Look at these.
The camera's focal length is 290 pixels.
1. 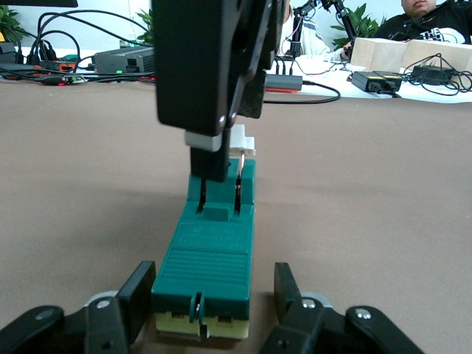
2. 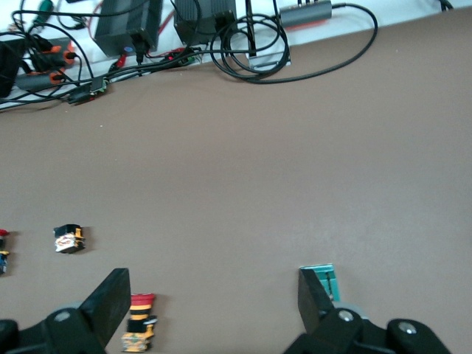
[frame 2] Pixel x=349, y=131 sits 17.9 in from the camera.
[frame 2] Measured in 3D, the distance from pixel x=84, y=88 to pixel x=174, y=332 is 20.0 in.
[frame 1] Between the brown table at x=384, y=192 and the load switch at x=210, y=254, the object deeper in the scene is the brown table.
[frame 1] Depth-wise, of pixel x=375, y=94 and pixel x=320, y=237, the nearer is pixel x=320, y=237.
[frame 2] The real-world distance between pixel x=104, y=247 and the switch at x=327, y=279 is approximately 14.1 in.
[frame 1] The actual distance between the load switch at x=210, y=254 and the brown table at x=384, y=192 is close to 7.4 in.
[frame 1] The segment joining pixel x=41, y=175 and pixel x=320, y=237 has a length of 10.0 in.
